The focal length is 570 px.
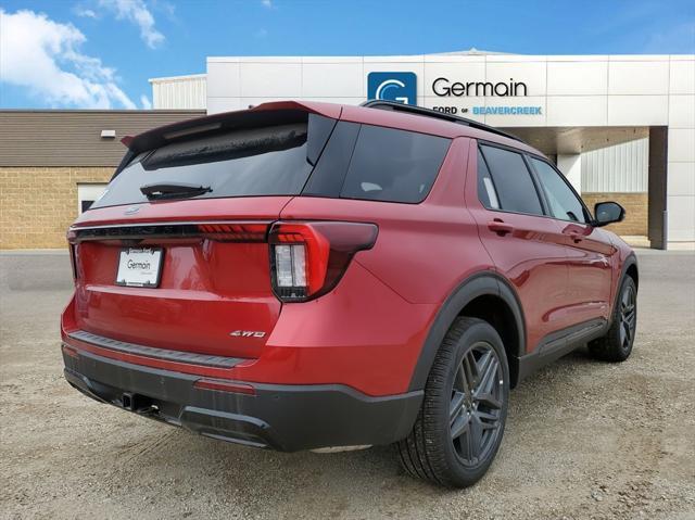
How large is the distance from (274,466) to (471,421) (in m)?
1.03

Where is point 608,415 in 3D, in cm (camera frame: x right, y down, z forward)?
(165, 98, 361)

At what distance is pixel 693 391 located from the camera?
4066 mm

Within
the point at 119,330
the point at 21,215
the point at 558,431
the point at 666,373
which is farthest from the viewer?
the point at 21,215

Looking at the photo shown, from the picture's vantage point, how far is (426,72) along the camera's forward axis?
1728 cm

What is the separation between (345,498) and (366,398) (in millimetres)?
761

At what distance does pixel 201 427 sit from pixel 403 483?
3.59ft

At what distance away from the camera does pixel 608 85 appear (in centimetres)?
1708

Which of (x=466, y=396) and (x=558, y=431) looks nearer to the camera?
(x=466, y=396)

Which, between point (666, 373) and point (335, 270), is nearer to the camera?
point (335, 270)

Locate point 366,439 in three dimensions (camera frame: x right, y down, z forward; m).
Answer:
(0.07, 0.67, 2.14)

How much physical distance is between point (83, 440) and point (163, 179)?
173cm

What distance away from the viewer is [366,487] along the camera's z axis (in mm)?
2684

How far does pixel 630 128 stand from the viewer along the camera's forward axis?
17.7 m

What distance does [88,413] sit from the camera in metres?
3.82

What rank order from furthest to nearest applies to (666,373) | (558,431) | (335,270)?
(666,373), (558,431), (335,270)

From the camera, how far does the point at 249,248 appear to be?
2.06 m

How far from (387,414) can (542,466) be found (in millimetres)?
1213

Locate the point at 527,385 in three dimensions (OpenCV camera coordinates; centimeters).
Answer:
(134, 94, 428)

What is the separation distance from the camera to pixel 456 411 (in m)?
2.54

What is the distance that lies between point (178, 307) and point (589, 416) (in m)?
2.69

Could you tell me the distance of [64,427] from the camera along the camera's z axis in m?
3.57

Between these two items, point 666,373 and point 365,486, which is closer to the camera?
point 365,486
